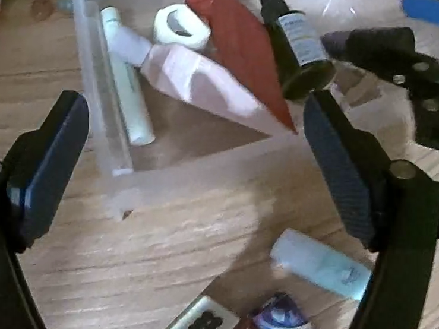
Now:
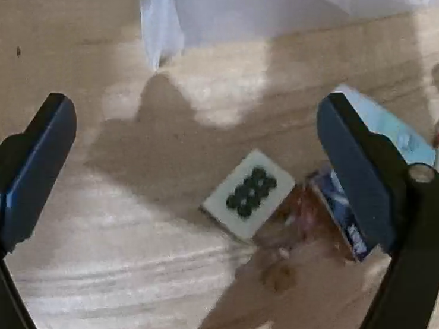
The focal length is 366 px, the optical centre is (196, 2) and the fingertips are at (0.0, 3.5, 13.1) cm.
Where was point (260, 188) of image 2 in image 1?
[209, 326]
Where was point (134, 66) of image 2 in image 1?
[100, 219]
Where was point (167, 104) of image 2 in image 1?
[131, 253]
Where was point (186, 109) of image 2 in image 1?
[148, 256]
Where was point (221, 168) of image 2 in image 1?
[178, 306]
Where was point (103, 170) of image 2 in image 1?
[81, 306]
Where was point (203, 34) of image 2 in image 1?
[161, 186]
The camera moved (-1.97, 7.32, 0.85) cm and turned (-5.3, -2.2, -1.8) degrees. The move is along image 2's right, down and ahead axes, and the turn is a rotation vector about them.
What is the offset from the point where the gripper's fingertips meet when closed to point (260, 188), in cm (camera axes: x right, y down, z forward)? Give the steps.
Match in image 1: (209, 326)
Lens distortion: too large to triangulate
Depth by eye ≈ 13.5 cm
Right of the camera ≈ 2.6 cm
Down from the camera ≈ 7.7 cm
Offset = (right, down, depth) - fingertips = (2.6, 7.7, 13.5) - (0.0, 3.5, 13.1) = (2.6, 4.2, 0.4) cm
If I closed now, would that point be between the fingertips? no
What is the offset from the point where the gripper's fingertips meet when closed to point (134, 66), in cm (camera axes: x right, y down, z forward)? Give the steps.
Match in image 1: (100, 219)
Lens distortion: too large to triangulate
Depth by eye ≈ 18.3 cm
Right of the camera = (x - centre x) · depth / focal length = (134 - 196) · 18.3 / 366 = -3.1 cm
Down from the camera = (y - centre y) · depth / focal length = (66 - 2) · 18.3 / 366 = 3.2 cm
Offset = (right, down, depth) - fingertips = (-3.1, 3.2, 18.3) - (0.0, 3.5, 13.1) = (-3.1, -0.3, 5.2) cm
If I closed now, would that point be between the fingertips? no
